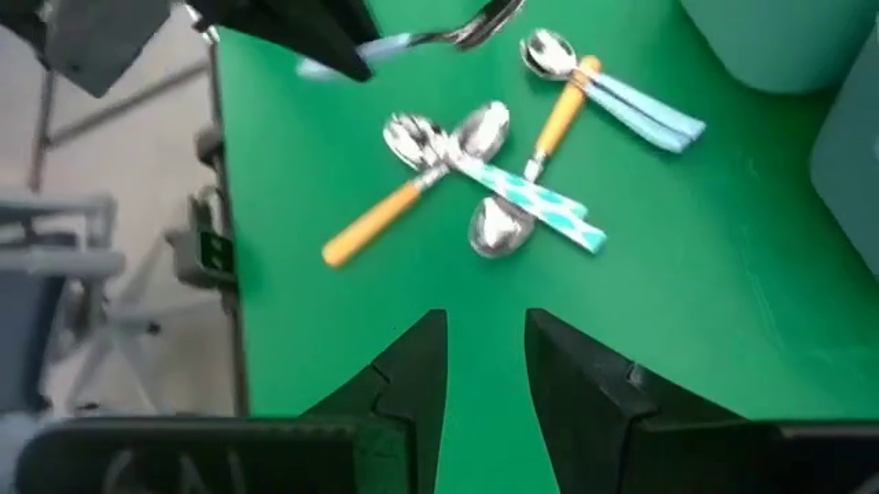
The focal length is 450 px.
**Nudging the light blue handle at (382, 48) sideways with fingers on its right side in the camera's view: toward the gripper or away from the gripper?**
Away from the gripper

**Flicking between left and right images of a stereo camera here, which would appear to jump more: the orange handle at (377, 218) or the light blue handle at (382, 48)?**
The light blue handle

